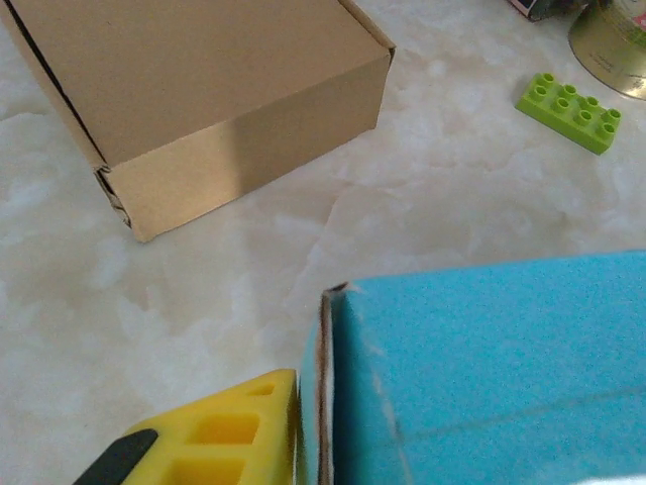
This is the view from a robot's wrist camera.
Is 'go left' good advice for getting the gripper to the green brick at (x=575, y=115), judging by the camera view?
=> No
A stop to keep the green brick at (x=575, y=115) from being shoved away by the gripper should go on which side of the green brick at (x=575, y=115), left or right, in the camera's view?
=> Right
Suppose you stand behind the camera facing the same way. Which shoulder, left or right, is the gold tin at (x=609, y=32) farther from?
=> Left
